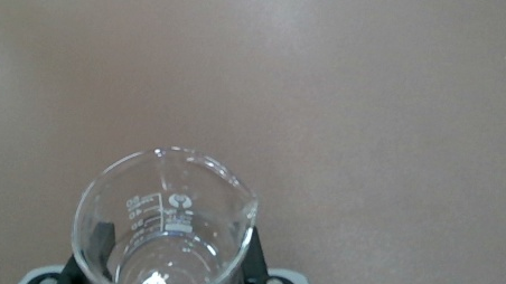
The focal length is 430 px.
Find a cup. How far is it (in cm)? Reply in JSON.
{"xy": [162, 229], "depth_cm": 17.7}
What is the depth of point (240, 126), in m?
0.251
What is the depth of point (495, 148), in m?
0.208
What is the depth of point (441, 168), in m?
0.206
